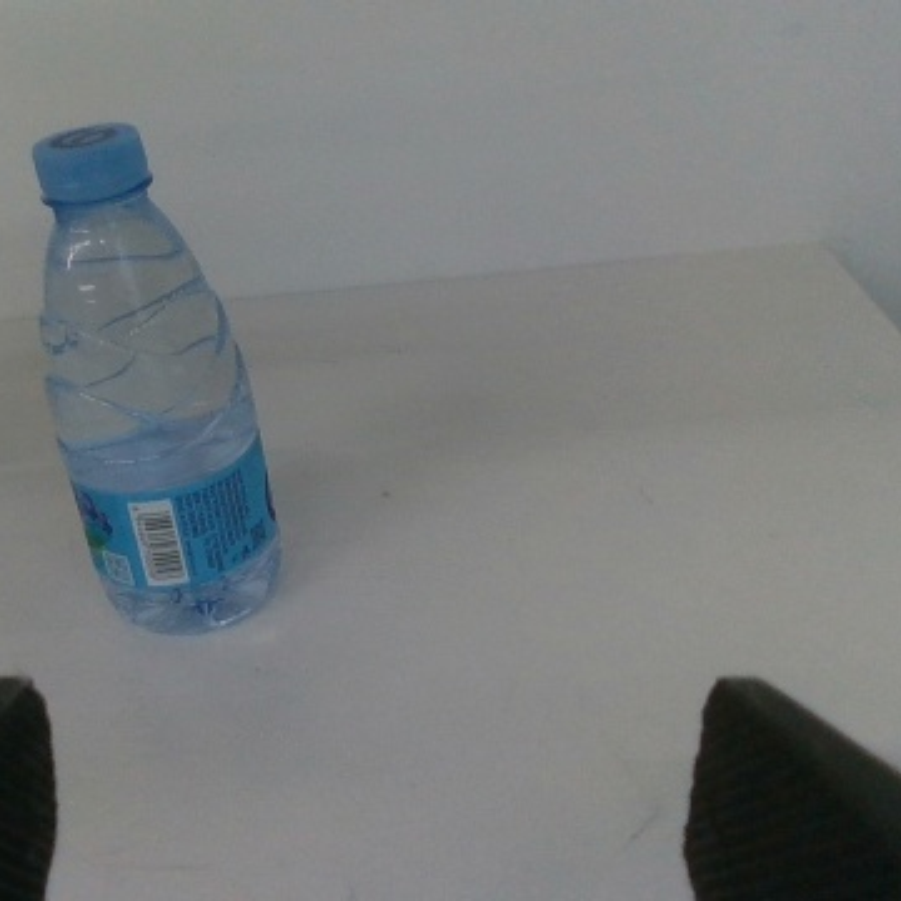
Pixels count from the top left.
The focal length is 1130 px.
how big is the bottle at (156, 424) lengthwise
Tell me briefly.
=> Estimated 6.6 in.
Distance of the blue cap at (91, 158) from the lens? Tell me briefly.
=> The camera is 12.4 in from the blue cap at (91, 158).
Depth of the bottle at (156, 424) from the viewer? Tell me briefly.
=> Approximately 13.5 in.
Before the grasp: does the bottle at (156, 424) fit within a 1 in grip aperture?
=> No.
